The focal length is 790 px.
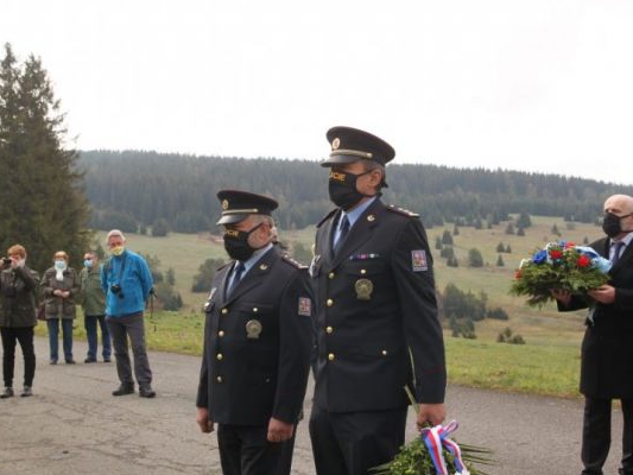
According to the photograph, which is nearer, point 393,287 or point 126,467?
point 393,287

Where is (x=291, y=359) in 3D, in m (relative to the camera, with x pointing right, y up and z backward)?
(-0.15, -0.71, -4.64)

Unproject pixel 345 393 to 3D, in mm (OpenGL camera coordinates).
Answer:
(148, -807, -4088)

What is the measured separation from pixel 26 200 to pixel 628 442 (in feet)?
155

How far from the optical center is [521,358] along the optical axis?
20652 millimetres

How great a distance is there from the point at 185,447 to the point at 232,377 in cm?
371

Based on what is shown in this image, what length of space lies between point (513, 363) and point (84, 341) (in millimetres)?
10326

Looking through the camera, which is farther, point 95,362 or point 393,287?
point 95,362

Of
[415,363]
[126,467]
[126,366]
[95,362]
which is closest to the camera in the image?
[415,363]

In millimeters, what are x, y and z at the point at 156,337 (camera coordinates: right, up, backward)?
(-4070, -2549, -20161)

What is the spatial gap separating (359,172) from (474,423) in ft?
18.5

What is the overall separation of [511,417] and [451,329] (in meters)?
52.7

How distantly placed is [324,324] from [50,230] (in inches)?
1851

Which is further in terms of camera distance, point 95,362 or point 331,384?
point 95,362

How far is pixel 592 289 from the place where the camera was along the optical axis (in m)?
6.06

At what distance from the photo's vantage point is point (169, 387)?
1193 centimetres

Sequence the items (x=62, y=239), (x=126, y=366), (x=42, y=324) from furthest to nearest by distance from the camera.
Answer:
(x=62, y=239) > (x=42, y=324) > (x=126, y=366)

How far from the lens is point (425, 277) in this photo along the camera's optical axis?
13.5ft

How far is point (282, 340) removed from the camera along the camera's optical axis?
467 cm

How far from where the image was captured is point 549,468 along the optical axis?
23.3 ft

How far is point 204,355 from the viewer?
203 inches

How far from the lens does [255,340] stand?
15.6 feet

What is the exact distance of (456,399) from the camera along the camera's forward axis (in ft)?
35.0
